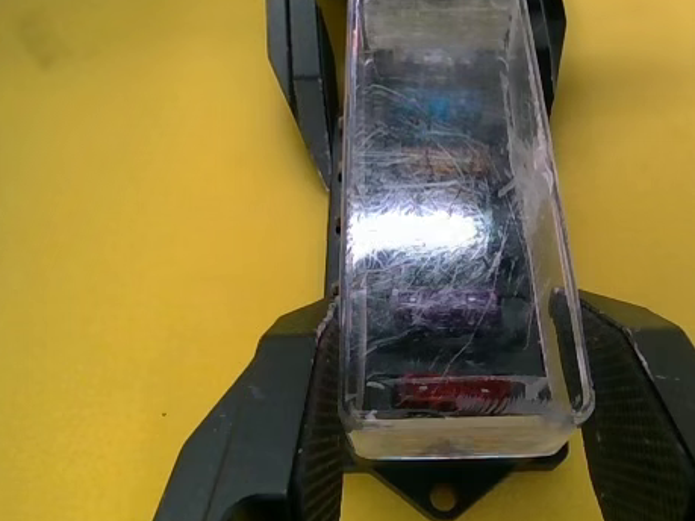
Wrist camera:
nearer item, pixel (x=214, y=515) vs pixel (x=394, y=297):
pixel (x=214, y=515)
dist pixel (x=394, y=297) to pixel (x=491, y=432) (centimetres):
3
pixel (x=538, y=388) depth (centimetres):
9
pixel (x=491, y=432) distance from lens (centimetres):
8
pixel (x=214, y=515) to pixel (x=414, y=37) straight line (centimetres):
10
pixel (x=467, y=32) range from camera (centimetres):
13
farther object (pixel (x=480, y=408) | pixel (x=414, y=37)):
pixel (x=414, y=37)
